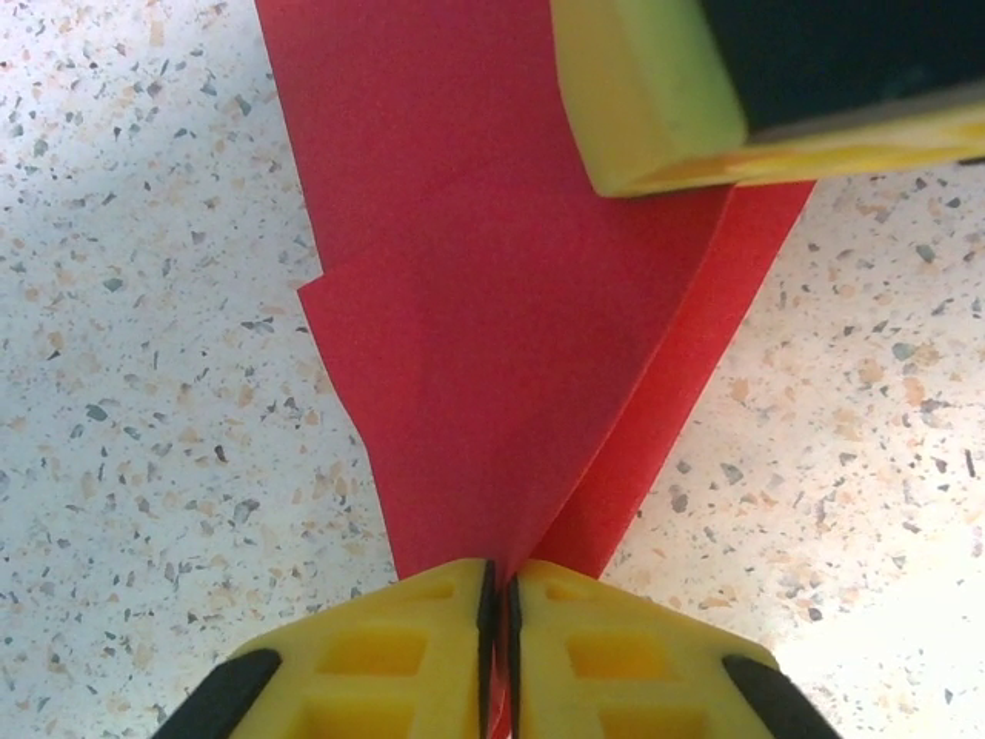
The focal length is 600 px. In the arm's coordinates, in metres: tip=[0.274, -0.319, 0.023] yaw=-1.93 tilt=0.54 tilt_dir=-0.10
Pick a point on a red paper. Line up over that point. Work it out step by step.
Red paper: at (514, 324)
Going straight down, the gripper lands at: (511, 567)
Error right in the image ≈ 0.001 m
Error up in the image ≈ 0.042 m
Image right, in the arm's axes = (cos(yaw), sin(yaw)) = (cos(-1.93), sin(-1.93)) = (-0.352, -0.936)
Image up, in the arm's axes = (-sin(yaw), cos(yaw)) = (0.936, -0.352)
Move = error right · image right + error up · image up = 0.001 · (-0.352, -0.936) + 0.042 · (0.936, -0.352) = (0.039, -0.016) m
Goal = tip + move = (0.274, -0.319) + (0.039, -0.016) = (0.313, -0.335) m
Length of the move = √(0.039² + (-0.016)²) = 0.042 m
Lined up before the move (within 0.02 m)? 0.042 ≥ 0.02, so no
